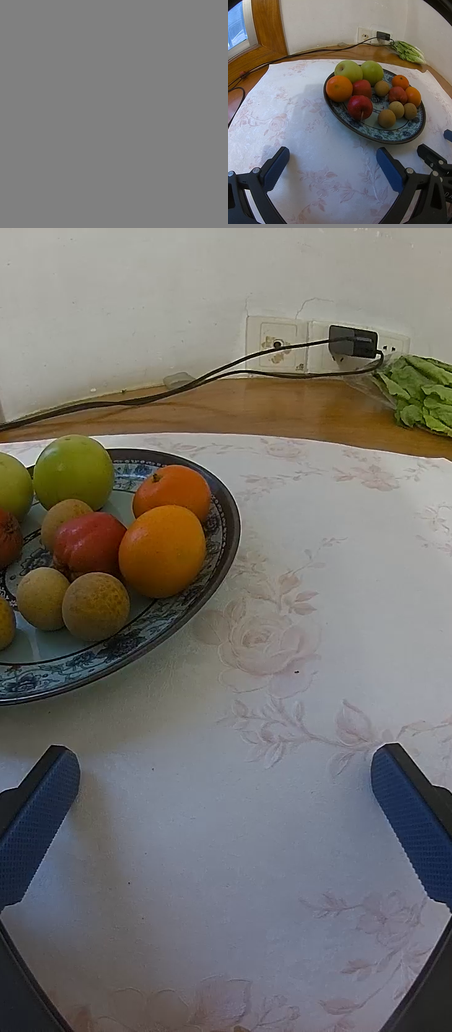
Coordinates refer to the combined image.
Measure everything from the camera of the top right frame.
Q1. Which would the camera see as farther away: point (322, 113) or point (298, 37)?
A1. point (298, 37)

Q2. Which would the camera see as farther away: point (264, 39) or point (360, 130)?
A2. point (264, 39)

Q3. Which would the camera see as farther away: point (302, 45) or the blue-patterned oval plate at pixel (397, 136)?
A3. point (302, 45)

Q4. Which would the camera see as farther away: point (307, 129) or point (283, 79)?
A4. point (283, 79)

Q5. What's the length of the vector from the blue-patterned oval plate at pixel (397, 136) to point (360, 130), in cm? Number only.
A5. 5.0

